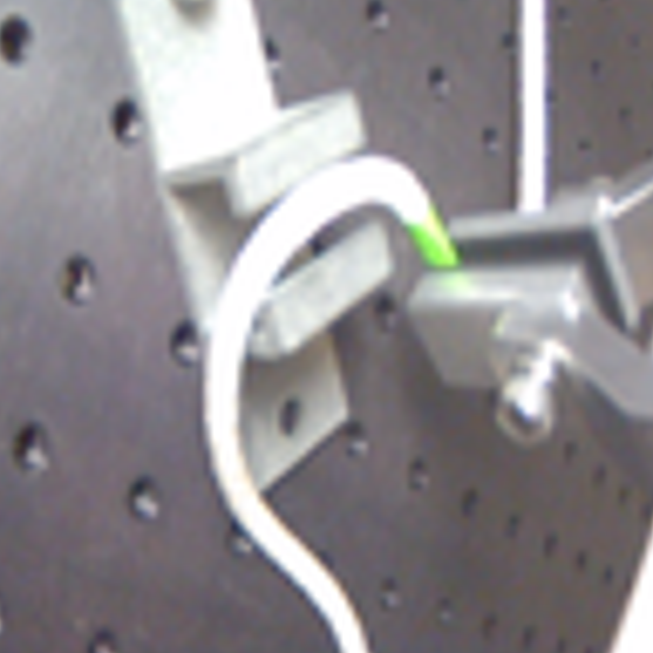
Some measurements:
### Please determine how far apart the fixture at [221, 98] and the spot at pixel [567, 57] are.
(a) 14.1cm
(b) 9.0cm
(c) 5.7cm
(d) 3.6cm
a

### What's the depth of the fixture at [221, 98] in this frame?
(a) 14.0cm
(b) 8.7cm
a

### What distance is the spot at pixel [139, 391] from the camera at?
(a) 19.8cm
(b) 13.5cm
b

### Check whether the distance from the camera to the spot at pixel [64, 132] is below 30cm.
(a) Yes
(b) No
a

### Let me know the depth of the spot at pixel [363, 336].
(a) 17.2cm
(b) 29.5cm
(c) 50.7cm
a

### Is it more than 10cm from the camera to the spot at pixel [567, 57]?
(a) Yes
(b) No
a

